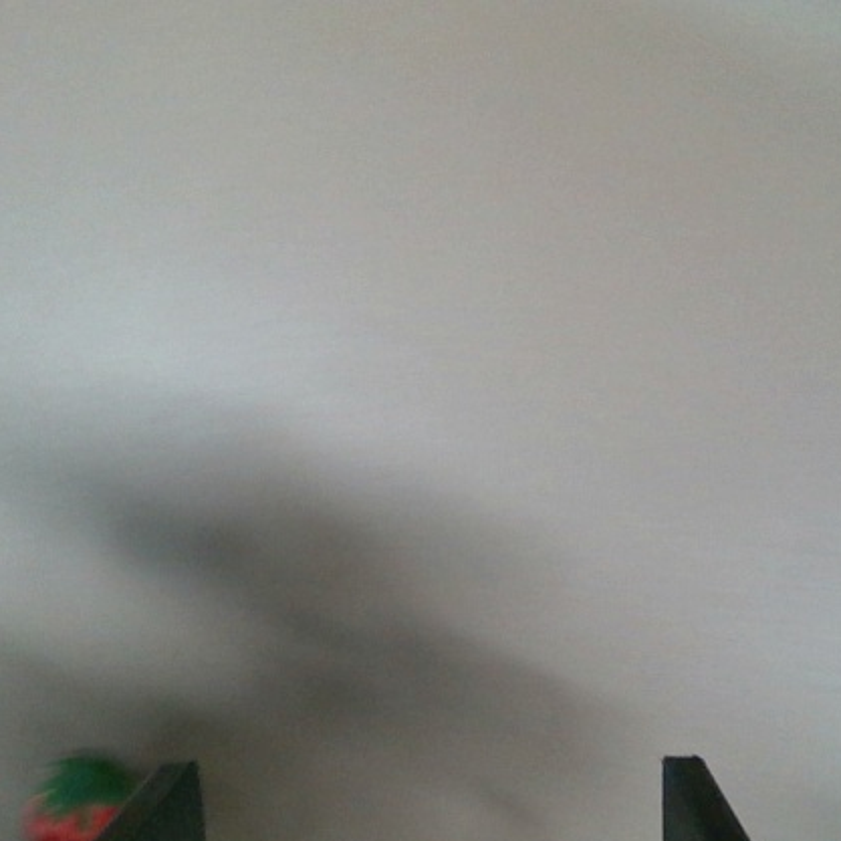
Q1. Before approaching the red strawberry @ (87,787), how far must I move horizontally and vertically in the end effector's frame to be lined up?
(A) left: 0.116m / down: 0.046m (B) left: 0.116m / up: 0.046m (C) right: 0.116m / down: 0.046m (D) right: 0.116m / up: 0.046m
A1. (A)

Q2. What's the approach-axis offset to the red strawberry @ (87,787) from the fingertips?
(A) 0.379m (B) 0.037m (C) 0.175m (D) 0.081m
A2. (D)

